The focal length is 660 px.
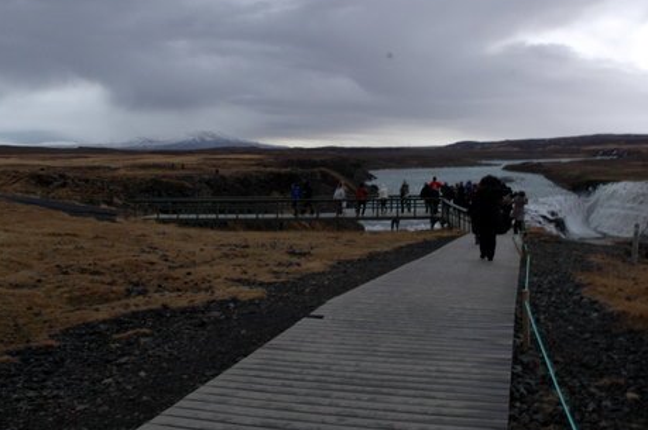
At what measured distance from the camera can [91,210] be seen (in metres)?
32.4

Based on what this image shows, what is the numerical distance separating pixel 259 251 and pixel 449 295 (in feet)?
35.9

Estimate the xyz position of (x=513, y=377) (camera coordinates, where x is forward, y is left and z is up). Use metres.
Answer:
(7.81, -2.24, -1.92)

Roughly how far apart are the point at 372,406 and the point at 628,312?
7.75 metres

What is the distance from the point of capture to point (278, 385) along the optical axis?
671 cm

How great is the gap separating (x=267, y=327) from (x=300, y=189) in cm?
2299

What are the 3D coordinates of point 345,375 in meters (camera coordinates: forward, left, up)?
(6.97, -0.22, -1.69)

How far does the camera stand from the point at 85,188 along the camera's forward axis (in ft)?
151

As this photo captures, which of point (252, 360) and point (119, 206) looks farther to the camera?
point (119, 206)

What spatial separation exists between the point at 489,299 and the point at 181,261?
10084 mm

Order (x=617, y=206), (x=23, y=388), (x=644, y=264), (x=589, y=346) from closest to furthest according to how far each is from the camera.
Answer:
1. (x=23, y=388)
2. (x=589, y=346)
3. (x=644, y=264)
4. (x=617, y=206)

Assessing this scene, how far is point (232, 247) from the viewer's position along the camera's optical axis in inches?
889

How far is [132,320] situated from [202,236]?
48.5 feet

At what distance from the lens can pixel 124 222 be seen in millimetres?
29947

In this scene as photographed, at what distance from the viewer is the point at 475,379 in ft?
22.4

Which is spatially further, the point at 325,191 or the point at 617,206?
the point at 325,191

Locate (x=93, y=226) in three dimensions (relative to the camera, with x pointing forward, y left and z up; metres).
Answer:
(25.89, 9.02, -0.44)

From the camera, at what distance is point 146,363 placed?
28.5 feet

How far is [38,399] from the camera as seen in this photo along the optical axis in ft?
24.5

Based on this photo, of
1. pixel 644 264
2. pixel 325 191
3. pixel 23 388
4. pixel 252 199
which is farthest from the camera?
pixel 325 191

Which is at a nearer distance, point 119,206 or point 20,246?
point 20,246

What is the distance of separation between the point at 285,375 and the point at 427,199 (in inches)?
948

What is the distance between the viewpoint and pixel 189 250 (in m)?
20.9
